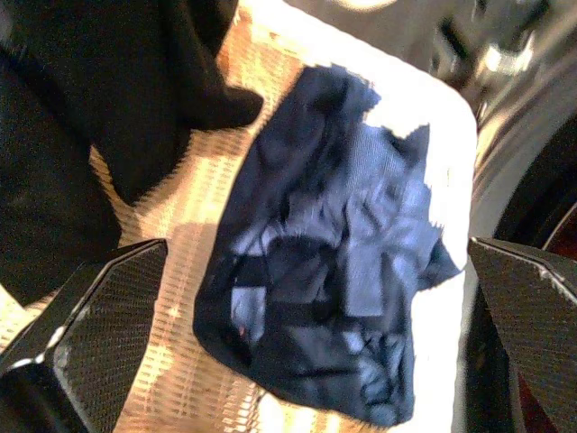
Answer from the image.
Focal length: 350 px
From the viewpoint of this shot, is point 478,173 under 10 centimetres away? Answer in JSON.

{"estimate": false}

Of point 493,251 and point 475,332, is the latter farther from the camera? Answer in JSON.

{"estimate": true}

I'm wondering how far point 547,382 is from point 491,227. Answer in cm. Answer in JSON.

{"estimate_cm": 16.0}

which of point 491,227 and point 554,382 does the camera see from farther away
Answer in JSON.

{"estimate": "point 491,227"}

